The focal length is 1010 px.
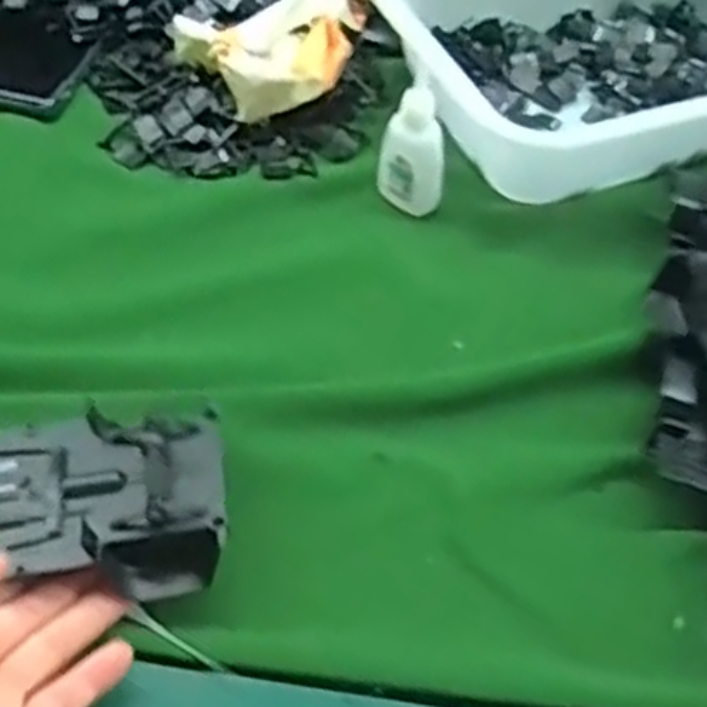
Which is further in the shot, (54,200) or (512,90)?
(512,90)

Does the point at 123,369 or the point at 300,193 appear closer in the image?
the point at 123,369

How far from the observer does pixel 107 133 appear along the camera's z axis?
0.55 metres

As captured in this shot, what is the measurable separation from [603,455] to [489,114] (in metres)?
0.19

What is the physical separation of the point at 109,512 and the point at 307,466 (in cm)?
8.3

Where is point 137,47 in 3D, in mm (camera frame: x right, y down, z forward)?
(-122, -173, 588)

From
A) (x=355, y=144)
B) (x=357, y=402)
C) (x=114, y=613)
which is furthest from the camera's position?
(x=355, y=144)

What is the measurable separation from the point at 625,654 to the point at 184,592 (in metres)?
0.16

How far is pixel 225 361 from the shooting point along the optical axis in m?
0.45

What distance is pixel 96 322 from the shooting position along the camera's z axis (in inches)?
18.60

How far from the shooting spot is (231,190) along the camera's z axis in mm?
528

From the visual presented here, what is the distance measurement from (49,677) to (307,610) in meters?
0.09

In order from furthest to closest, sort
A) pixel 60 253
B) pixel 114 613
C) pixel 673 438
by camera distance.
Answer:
pixel 60 253 > pixel 673 438 > pixel 114 613

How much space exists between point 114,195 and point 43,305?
0.254ft

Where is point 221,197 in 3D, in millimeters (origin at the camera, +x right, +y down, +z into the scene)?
(-67, -80, 525)

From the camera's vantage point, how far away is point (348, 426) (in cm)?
42.8

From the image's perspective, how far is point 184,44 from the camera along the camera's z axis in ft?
1.79

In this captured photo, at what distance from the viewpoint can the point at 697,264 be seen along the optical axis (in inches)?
17.34

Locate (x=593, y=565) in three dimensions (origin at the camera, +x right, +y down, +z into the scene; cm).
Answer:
(9.5, 8.4, 39.2)

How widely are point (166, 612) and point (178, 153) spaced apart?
0.870ft

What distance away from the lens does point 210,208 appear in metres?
0.52

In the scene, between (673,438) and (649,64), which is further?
(649,64)

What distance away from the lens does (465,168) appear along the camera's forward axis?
542 millimetres
